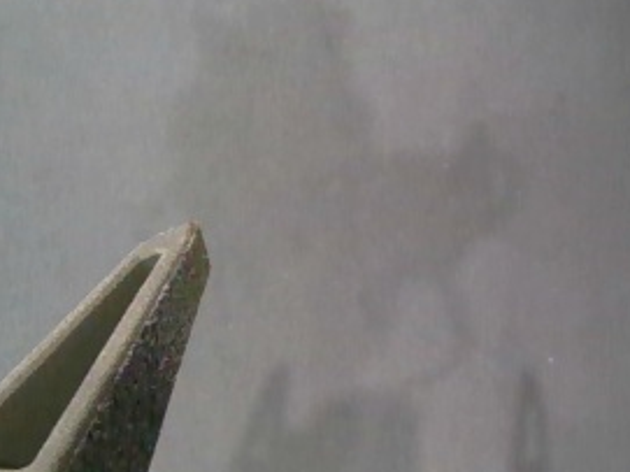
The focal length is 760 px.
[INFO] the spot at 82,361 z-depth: 9.7 centimetres
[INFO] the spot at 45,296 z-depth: 32.9 centimetres
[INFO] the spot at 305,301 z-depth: 32.4 centimetres
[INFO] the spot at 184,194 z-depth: 33.4 centimetres
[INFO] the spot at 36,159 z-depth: 33.9 centimetres
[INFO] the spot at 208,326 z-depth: 32.4 centimetres
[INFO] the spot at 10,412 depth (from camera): 8.8 centimetres
